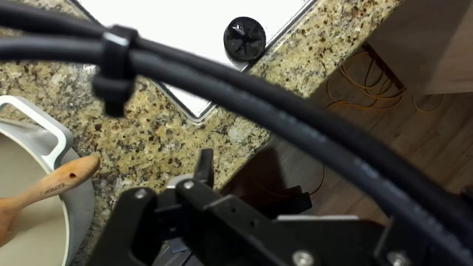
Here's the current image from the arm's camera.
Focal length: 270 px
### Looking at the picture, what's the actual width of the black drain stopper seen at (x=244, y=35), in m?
0.060 metres

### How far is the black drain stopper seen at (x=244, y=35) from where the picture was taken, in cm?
38.6 centimetres

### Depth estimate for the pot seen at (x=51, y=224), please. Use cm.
37.1 centimetres

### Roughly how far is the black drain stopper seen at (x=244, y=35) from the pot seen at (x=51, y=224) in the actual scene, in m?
0.373 metres

